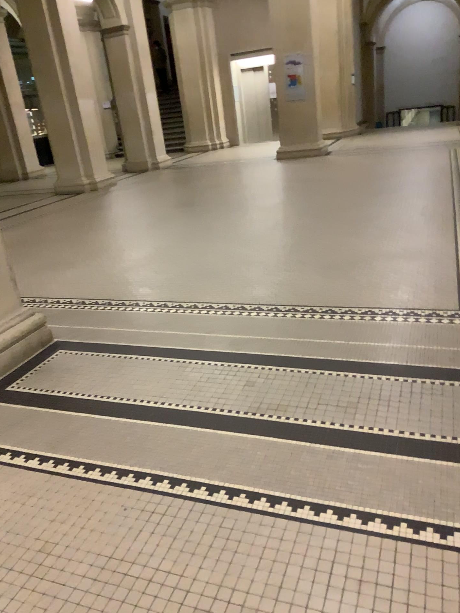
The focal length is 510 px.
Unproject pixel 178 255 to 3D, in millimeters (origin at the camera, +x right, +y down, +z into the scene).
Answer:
(-490, -493, 4894)

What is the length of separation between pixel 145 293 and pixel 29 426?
1.75 metres

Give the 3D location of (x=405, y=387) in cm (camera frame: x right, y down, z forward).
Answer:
(83, 38, 241)

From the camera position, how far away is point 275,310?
137 inches

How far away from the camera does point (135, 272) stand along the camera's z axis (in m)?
4.58

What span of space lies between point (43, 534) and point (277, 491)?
0.85m

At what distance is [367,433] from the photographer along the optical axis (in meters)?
2.16

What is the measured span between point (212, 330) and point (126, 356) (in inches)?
23.0

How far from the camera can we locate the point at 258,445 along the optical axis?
216 cm

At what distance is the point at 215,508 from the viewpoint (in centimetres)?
185

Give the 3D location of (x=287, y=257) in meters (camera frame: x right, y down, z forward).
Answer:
(0.51, -0.43, 4.51)

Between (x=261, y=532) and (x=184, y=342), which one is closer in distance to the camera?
(x=261, y=532)

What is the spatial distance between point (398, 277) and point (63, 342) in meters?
2.45

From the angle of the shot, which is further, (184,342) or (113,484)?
(184,342)

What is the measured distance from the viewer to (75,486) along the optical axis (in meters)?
2.05

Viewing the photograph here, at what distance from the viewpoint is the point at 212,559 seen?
1643 mm

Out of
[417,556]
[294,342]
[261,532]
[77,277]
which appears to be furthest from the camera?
[77,277]

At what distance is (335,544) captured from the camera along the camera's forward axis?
5.37 feet

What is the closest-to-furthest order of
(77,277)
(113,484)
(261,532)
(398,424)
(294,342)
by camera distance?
(261,532), (113,484), (398,424), (294,342), (77,277)

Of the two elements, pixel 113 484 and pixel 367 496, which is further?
pixel 113 484

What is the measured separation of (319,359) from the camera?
2799 mm

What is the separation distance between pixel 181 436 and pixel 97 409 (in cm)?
55

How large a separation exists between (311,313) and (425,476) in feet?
5.37
